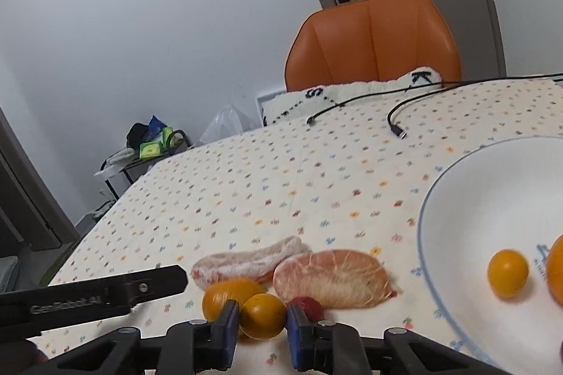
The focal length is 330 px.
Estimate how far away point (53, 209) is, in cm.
235.1
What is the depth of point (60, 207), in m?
2.414
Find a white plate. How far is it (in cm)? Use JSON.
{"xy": [518, 192], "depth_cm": 17.9}
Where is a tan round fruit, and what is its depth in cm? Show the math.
Pixel: (261, 317)
Opposite edges: (260, 339), (264, 293)
Apparent span = √((264 − 260)² + (339 − 293)²) = 46 px
True span ≈ 2.0 cm
Depth = focal length × true span / apparent span = 330 × 2.0 / 46 = 14.3 cm
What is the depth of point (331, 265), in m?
0.196
